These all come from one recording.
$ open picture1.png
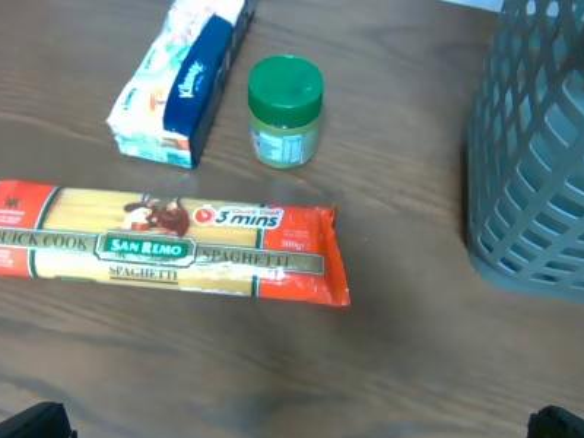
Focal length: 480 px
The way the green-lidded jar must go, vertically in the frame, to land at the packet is down.
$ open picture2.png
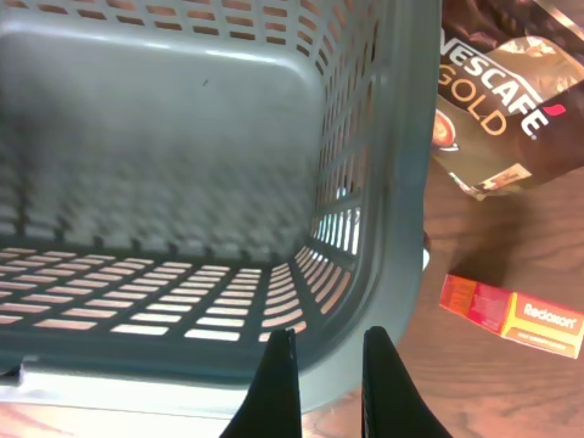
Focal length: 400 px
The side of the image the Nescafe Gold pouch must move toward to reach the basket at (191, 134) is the left.
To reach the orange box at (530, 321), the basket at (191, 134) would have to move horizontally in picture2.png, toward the right.
